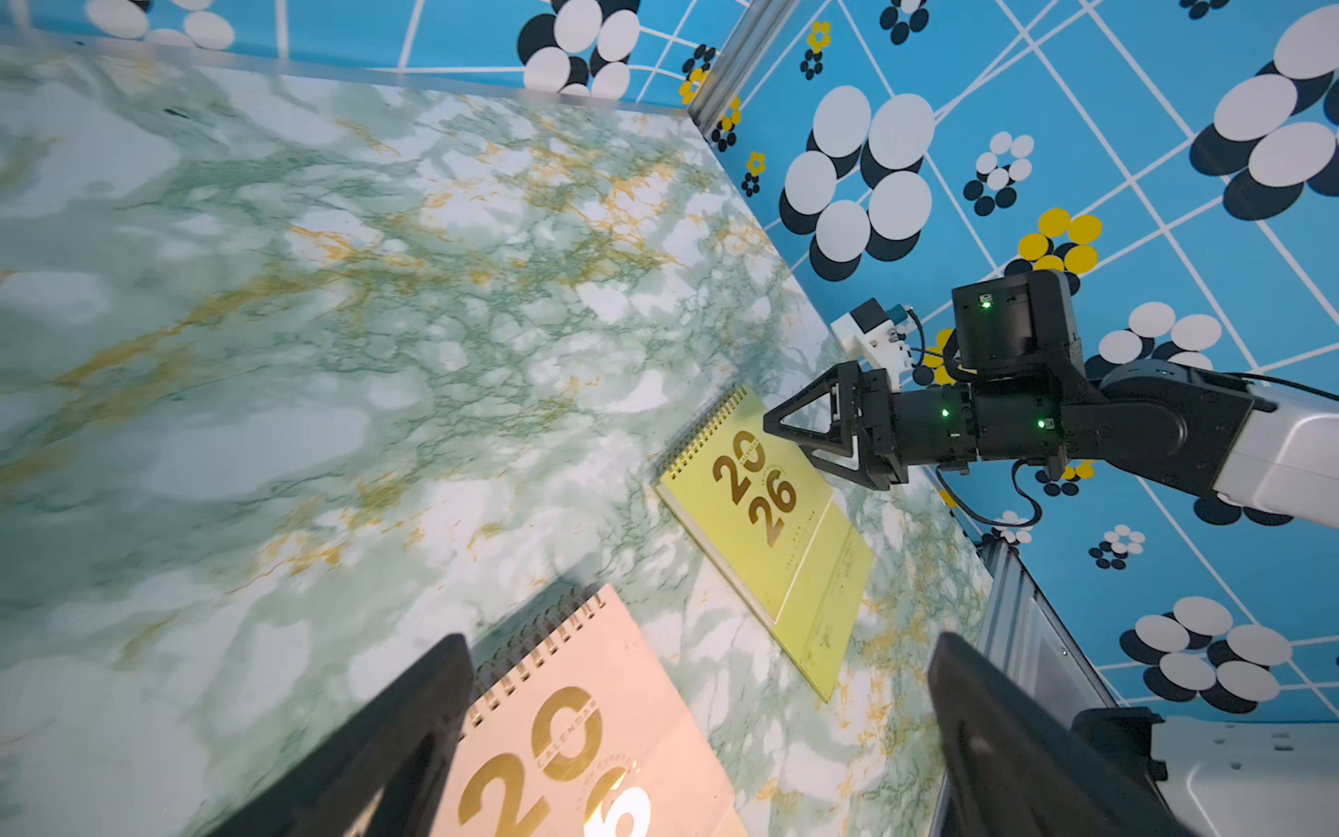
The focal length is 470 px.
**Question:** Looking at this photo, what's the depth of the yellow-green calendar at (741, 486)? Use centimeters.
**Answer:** 39.9 cm

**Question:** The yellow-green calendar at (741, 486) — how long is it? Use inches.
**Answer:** 8.5 in

